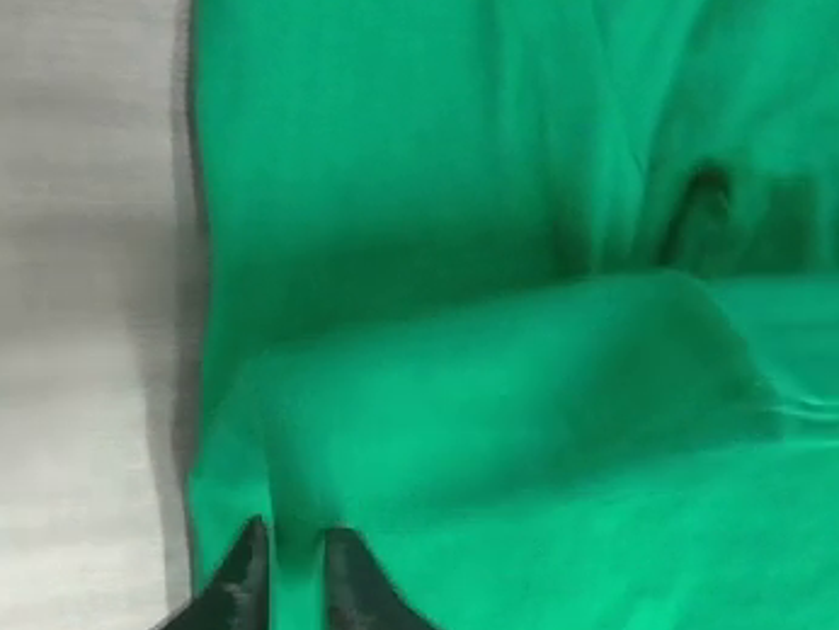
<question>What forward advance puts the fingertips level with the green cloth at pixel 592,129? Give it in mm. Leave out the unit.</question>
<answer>105</answer>
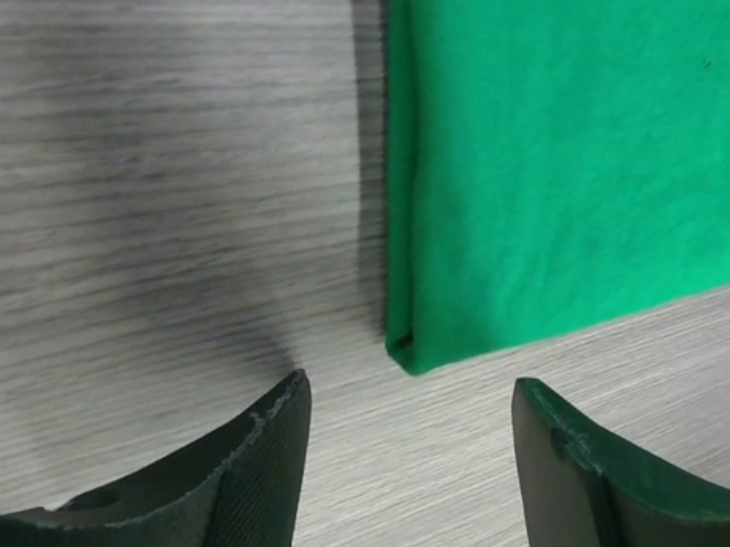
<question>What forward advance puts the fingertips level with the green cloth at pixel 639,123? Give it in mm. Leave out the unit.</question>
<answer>53</answer>
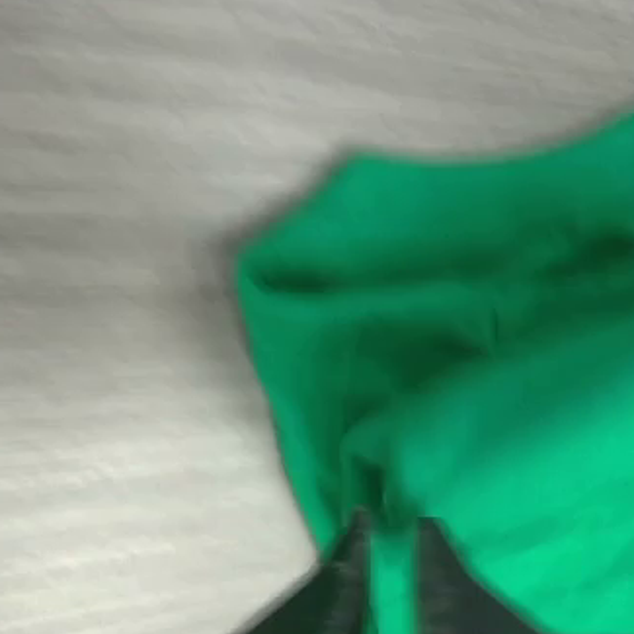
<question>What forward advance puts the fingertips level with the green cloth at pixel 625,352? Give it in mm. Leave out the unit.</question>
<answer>53</answer>
